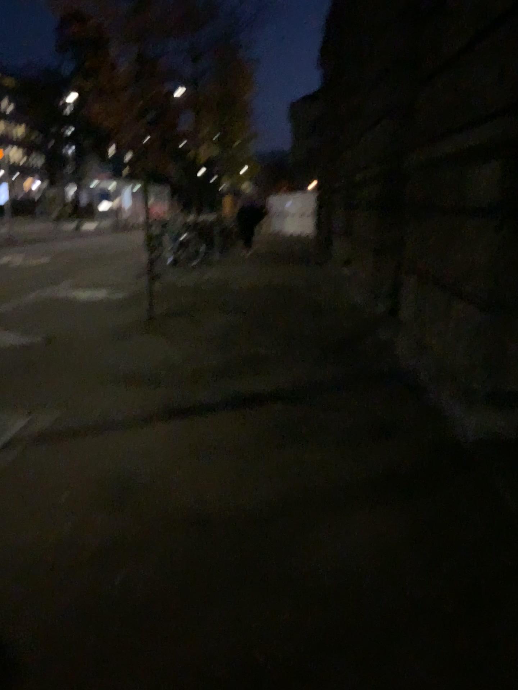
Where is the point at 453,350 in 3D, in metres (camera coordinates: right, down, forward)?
(1.25, 0.08, 3.71)

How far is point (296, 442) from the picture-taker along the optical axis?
3.32 metres

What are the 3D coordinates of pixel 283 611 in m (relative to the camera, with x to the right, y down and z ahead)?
(0.08, 0.91, 1.92)

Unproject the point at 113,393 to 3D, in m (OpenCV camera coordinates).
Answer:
(-1.03, 0.40, 4.13)

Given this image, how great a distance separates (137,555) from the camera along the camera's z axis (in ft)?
7.27

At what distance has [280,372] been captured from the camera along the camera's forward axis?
4.67 m

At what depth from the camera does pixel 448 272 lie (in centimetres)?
390

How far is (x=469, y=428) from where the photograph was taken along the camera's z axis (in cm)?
342

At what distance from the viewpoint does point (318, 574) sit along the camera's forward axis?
2.13m

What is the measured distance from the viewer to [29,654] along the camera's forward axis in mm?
1723

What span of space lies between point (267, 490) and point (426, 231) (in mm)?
2691

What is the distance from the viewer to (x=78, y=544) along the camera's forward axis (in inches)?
90.0

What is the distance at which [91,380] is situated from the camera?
445cm

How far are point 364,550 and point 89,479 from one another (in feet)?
4.49

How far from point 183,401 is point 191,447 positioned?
30.9 inches

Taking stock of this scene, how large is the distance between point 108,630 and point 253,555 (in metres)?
0.62

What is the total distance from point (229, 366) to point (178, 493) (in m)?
2.16
